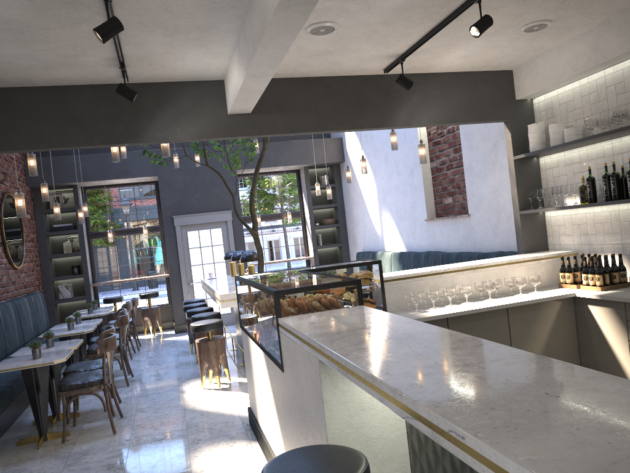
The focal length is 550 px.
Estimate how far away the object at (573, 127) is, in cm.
491.3
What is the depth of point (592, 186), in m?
4.69
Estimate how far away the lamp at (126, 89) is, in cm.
405.5
